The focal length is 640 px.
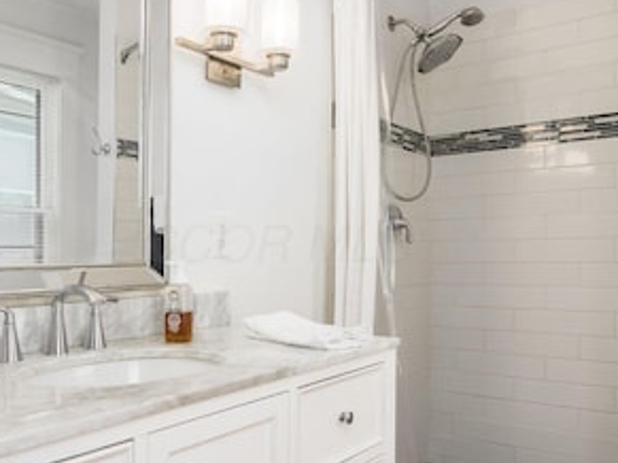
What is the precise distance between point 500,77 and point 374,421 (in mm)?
1925

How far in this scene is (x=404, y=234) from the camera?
2571 mm

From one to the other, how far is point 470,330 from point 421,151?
33.0 inches

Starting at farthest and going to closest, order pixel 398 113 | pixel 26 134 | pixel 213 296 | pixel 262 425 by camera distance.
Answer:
1. pixel 398 113
2. pixel 213 296
3. pixel 26 134
4. pixel 262 425

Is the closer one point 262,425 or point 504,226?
point 262,425

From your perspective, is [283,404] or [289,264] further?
[289,264]

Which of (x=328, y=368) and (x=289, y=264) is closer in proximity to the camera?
(x=328, y=368)

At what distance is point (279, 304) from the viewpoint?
2117mm

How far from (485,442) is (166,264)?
1911 millimetres

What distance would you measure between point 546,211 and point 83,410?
7.83 feet

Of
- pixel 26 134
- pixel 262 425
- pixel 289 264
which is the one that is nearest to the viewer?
pixel 262 425

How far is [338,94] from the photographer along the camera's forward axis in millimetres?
2330

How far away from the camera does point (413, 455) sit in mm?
2339

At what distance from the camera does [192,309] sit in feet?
5.16

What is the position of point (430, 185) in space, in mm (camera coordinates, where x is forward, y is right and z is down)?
(3013, 551, -207)

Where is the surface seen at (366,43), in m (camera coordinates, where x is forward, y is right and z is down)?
(2.31, 0.20, -0.66)

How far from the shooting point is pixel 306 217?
2.25 metres

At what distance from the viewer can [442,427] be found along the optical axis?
3.01 meters

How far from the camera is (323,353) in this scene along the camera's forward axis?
1.35 m

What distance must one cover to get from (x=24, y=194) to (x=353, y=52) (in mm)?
1345

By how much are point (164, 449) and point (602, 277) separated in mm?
2252

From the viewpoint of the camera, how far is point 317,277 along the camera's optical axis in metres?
2.29

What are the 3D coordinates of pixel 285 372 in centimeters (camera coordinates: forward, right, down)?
(120, -5, 26)
